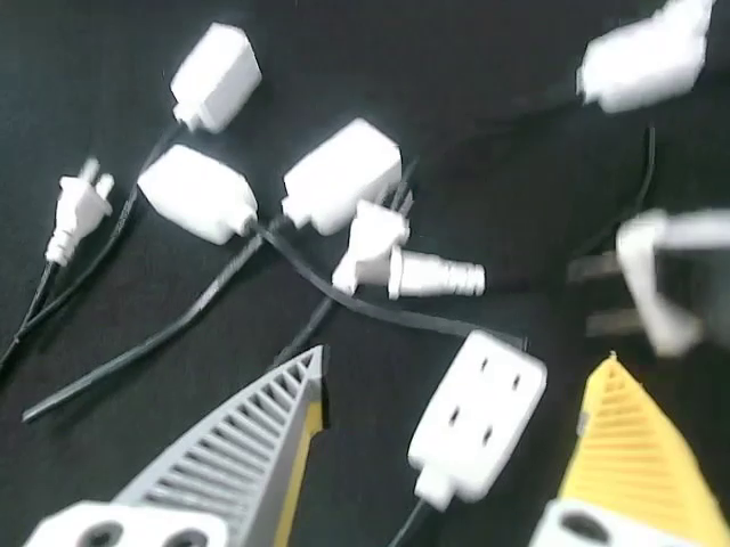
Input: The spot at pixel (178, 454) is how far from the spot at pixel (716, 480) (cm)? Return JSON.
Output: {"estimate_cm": 18}
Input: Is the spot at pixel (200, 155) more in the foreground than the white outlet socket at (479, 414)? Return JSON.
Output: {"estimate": false}
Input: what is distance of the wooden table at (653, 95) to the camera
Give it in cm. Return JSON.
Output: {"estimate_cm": null}
